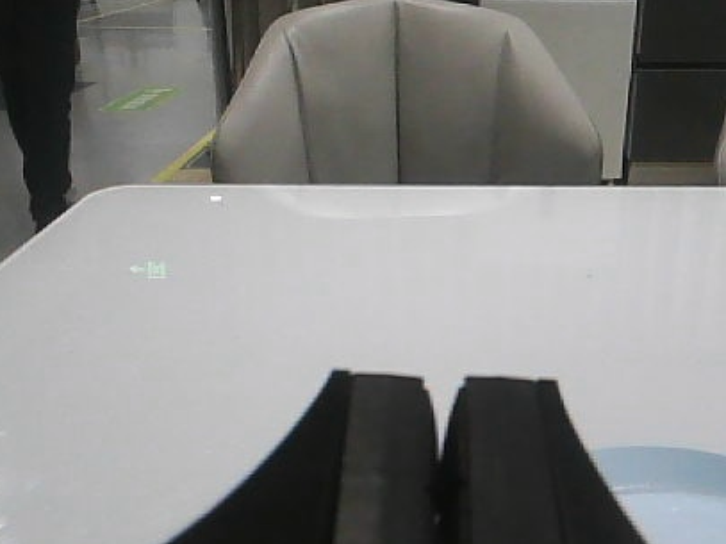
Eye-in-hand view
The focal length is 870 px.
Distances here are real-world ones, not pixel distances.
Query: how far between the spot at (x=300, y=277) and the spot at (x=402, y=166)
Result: 507 millimeters
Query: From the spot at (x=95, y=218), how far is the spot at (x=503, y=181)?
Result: 515 millimeters
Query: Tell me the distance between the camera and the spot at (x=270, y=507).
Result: 86 millimeters
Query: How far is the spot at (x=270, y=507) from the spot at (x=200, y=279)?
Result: 627 millimeters
